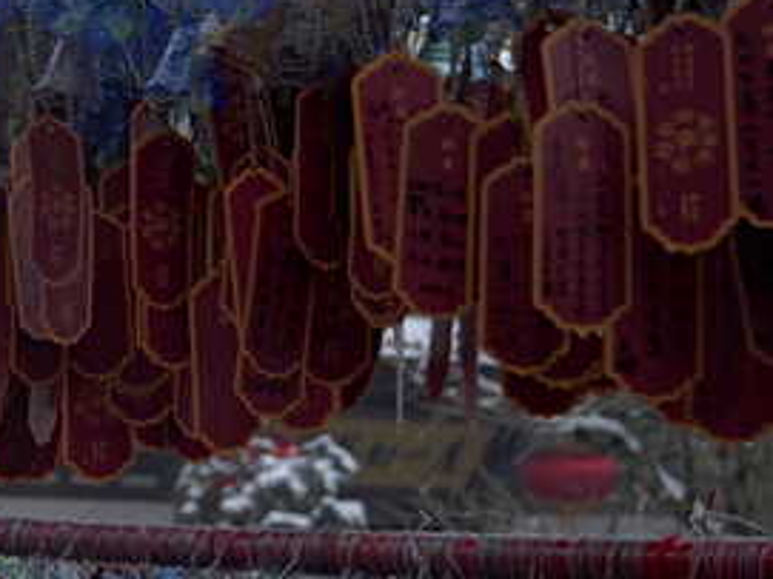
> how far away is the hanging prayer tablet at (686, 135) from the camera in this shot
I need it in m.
1.457m or so.
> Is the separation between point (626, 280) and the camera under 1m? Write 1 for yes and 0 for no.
0
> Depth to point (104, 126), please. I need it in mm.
1584mm from the camera.
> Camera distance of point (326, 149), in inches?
About 60.3in from the camera.
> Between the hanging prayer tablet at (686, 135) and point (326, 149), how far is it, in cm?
Approximately 18.9cm.
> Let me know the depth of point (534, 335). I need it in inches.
Close to 58.5in.
